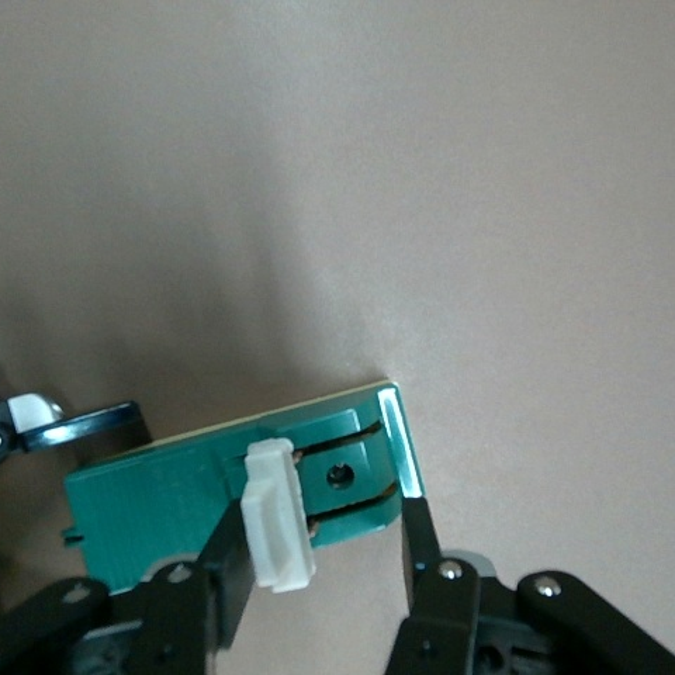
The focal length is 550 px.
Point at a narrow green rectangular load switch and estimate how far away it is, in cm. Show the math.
Position in the image: (149, 505)
Edge pixels: (67, 539), (412, 448)
Apparent size = sqrt((412 - 67)**2 + (539 - 448)**2) = 357 px
Real size ~ 12.4 cm
Distance = focal length * real size / apparent size = 550 * 12.4 / 357 = 19.1 cm
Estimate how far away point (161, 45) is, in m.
0.213
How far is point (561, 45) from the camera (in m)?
0.232
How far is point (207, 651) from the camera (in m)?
0.087
